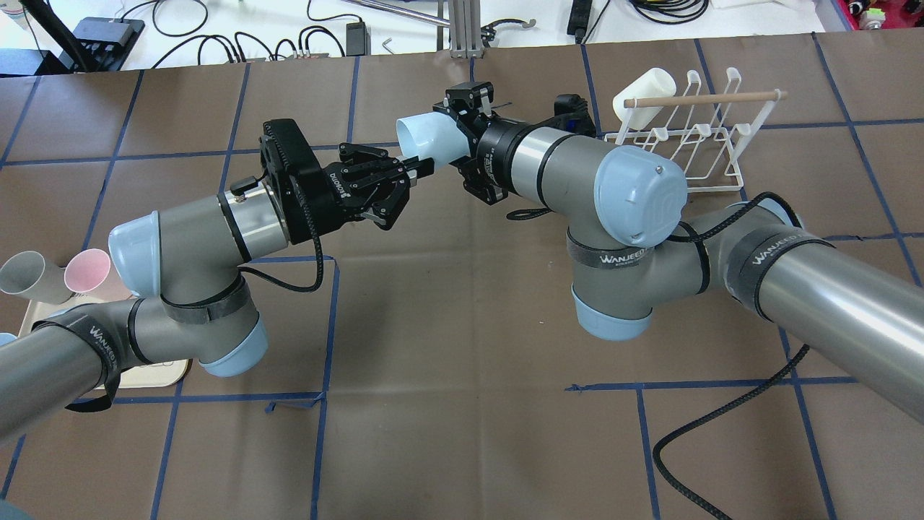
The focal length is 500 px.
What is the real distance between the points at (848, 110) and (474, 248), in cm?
77.0
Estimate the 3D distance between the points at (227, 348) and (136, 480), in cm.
39.9
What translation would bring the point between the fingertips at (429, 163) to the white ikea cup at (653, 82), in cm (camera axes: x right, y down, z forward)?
34.9, -17.2, 21.3
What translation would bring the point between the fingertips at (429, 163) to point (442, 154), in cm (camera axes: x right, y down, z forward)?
1.6, -1.1, 0.5
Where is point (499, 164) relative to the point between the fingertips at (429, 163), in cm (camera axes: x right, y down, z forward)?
7.8, 1.9, -9.5
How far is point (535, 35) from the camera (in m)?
1.200
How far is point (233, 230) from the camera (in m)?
0.489
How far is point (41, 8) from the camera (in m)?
1.086
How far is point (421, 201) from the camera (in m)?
0.938
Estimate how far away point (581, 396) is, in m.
0.774
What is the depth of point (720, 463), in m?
0.725
